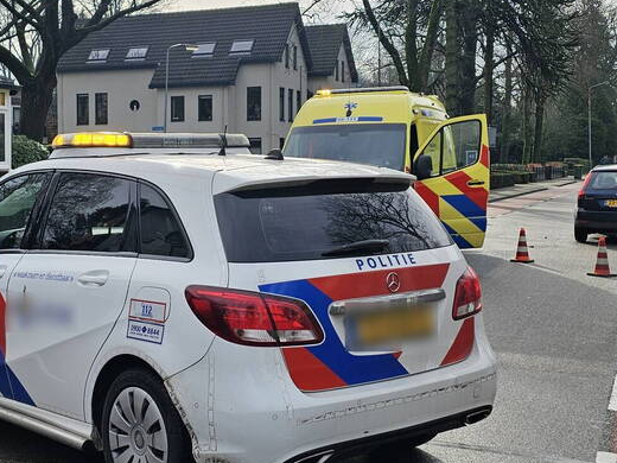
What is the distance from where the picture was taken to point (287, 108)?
61244mm

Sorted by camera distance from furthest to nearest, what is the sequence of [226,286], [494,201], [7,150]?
1. [494,201]
2. [7,150]
3. [226,286]

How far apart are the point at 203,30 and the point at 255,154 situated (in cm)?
5836

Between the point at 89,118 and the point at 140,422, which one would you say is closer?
the point at 140,422

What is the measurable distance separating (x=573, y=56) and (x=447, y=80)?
25.1 ft

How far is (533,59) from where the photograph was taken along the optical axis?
126ft

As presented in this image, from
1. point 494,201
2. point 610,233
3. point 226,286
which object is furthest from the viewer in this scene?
point 494,201

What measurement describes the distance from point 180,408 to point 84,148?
2.03 metres

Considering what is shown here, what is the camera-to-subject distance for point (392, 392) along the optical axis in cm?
441

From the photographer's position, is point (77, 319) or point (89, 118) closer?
point (77, 319)

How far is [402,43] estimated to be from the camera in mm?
36462

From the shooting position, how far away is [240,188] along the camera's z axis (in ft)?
14.5

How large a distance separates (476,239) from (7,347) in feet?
35.7

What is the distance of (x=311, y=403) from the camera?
13.5 ft

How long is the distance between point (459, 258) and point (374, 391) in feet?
3.14

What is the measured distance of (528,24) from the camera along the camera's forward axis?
38.0 m

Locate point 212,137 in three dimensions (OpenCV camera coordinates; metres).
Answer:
(-0.60, -0.59, 6.09)

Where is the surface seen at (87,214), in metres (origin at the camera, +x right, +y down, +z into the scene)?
(-1.13, -0.09, 4.95)

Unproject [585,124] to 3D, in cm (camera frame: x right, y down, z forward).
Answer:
(2229, -874, 8167)

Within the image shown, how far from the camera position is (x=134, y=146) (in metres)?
5.55

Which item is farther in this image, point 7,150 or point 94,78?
point 94,78

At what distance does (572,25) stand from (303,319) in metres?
40.1

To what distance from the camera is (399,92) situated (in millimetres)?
15311
